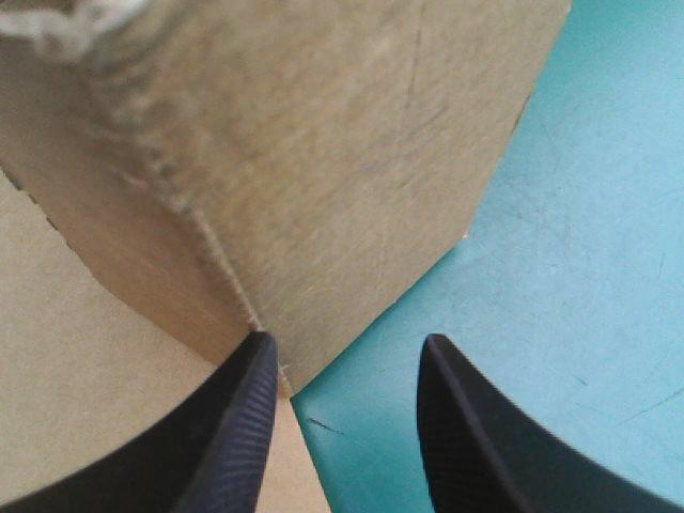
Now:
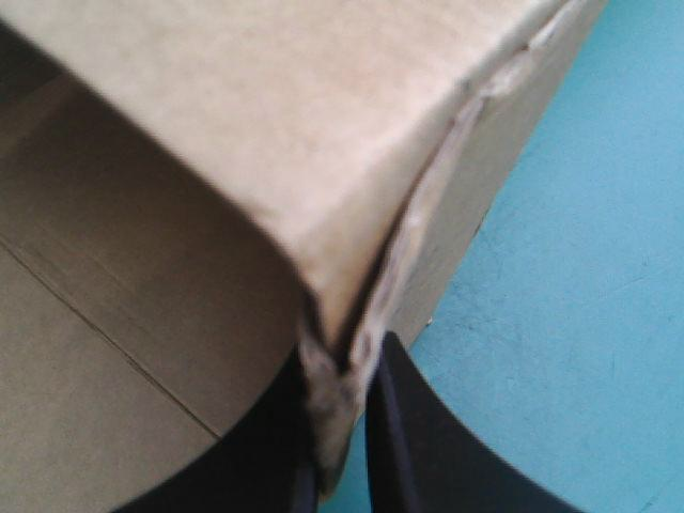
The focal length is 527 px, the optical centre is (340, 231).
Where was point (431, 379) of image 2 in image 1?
[474, 261]
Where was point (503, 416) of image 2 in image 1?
[542, 300]
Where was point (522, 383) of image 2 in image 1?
[565, 271]
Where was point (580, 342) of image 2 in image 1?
[632, 238]
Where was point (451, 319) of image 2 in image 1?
[500, 206]
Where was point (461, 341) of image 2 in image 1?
[508, 228]
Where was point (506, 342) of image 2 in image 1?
[554, 232]
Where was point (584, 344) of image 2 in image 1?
[635, 241]
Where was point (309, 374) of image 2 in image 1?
on the gripper
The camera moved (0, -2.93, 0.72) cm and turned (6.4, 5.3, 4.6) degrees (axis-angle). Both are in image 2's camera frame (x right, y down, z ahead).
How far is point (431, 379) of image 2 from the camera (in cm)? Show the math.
Match in image 1: (474, 261)
Lens distortion: small
Without the rotation = (474, 261) rotated by (-6.4, -5.3, -4.6) degrees = (429, 311)
Disparity in y = 311 - 379 = -68 px
Pixels from centre = 311 - 231 = 80 px
Depth = (focal length * move down - pixels from centre * move ahead) / disparity = (527 * (-2.93) - 80 * 0.72) / (-68) = (-1544.11 - 57.6) / (-68) = -1601.71 / (-68) = 23.6 cm
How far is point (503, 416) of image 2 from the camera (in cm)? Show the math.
Match in image 1: (542, 300)
Lens distortion: small
Without the rotation = (542, 300) rotated by (-6.4, -5.3, -4.6) degrees = (498, 343)
Disparity in y = 343 - 416 = -73 px
Pixels from centre = 343 - 231 = 112 px
Depth = (focal length * move down - pixels from centre * move ahead) / disparity = (527 * (-2.93) - 112 * 0.72) / (-73) = (-1544.11 - 80.64) / (-73) = -1624.75 / (-73) = 22.3 cm
